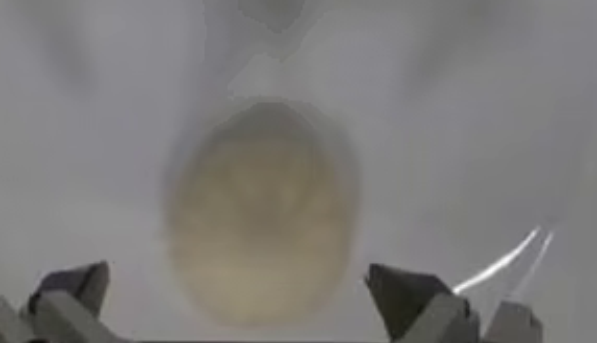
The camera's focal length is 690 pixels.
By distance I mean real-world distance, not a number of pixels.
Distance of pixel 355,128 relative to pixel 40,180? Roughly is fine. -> Roughly 6 inches.
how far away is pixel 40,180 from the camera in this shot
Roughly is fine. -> Roughly 11 inches.
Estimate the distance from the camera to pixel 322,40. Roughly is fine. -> Roughly 12 inches.
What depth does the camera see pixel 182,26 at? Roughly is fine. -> Roughly 12 inches.
